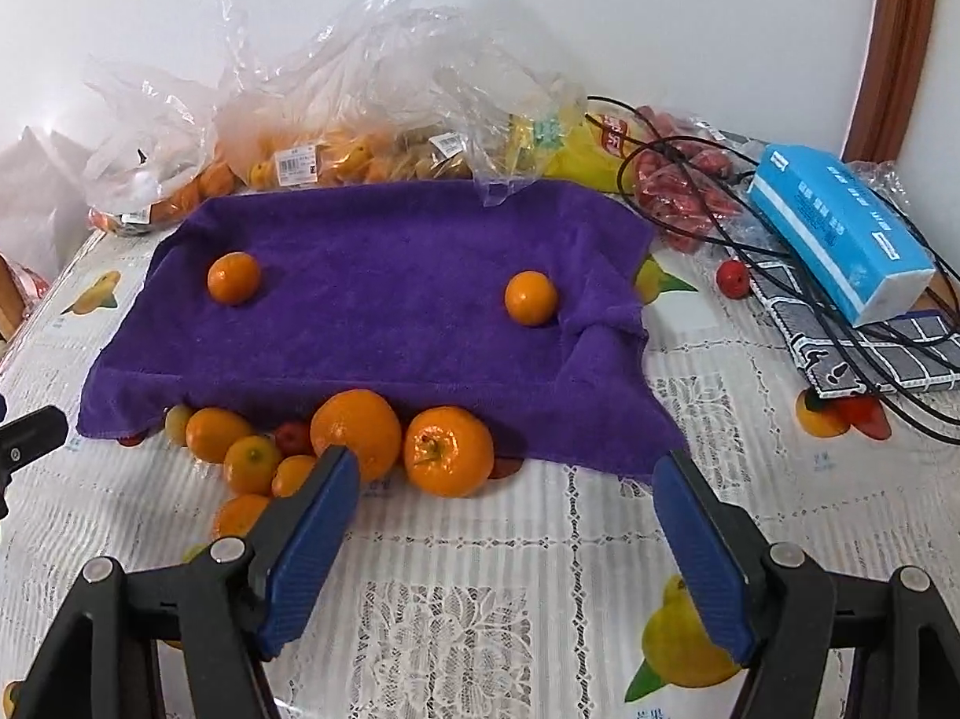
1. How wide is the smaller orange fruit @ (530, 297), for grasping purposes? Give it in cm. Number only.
3.3
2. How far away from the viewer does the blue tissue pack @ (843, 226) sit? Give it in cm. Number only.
27.6
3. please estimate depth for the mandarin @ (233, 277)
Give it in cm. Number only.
30.9
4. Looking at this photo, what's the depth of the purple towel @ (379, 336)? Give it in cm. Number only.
30.1
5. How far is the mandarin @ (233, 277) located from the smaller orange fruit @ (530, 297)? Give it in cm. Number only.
21.2
